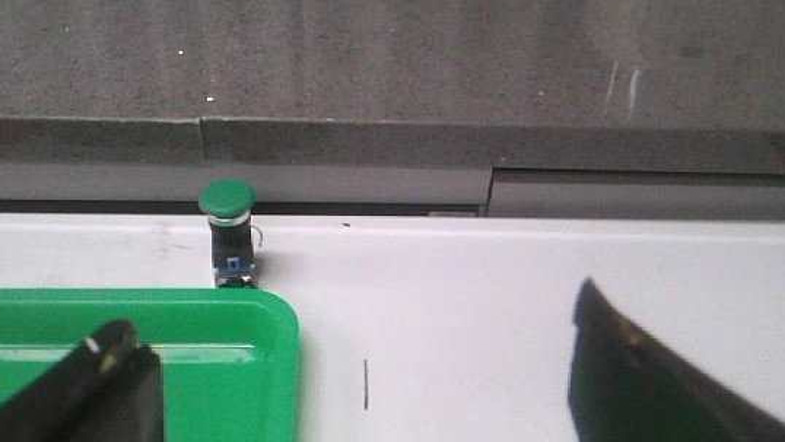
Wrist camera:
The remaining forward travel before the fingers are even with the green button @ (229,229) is thirty-five centimetres.
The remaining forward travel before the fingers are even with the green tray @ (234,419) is twenty-five centimetres.
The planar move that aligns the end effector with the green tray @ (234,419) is seven centimetres to the left and twenty-two centimetres down.
